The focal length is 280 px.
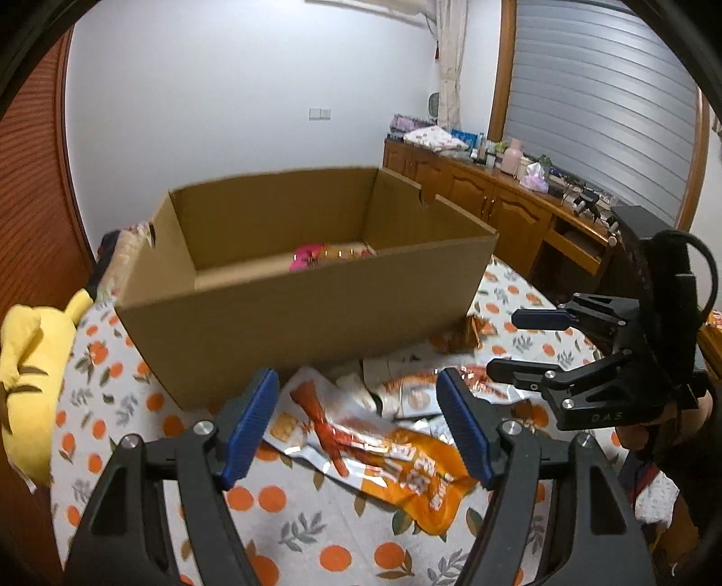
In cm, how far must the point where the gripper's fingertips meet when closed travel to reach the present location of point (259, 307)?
7.3

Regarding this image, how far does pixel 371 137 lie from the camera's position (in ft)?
6.677

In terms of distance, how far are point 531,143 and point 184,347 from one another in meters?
2.071

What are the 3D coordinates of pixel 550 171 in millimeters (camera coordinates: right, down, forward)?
(1186, -789, 1277)

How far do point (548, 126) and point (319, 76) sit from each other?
1628mm

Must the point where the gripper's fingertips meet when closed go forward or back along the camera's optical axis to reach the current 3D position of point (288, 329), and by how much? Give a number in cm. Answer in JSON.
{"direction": "forward", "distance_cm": 5.4}

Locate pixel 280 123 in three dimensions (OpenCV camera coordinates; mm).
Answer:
(-563, -1275, 1658)

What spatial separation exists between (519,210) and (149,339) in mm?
1536

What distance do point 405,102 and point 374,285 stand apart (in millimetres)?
2431

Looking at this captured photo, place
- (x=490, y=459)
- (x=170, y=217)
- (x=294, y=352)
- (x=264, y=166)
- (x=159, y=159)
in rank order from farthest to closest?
(x=264, y=166) > (x=159, y=159) > (x=170, y=217) > (x=294, y=352) > (x=490, y=459)

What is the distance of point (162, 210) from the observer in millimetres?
233

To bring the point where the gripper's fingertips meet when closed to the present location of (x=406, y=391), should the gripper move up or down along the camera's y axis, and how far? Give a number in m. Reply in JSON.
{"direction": "down", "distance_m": 0.041}

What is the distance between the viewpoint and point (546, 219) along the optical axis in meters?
1.089

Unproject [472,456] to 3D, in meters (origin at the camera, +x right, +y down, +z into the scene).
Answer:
(0.037, 0.051, 0.075)

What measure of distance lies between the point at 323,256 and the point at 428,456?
0.266 m

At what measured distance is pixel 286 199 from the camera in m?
0.356

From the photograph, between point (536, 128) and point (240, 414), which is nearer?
point (240, 414)

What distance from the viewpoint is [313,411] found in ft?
0.648

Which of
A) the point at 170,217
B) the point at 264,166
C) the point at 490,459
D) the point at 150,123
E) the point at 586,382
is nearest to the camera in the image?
the point at 490,459

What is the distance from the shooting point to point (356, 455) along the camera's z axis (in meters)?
0.177

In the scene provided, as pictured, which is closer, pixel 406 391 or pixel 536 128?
pixel 406 391

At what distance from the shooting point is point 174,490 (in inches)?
5.42

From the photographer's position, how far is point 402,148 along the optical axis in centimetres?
191.9

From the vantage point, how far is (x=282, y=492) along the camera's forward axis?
0.159 m

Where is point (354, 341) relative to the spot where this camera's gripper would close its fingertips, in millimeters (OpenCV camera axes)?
(-3, 1, 101)

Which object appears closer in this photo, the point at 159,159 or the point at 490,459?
the point at 490,459

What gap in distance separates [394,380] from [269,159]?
2039 mm
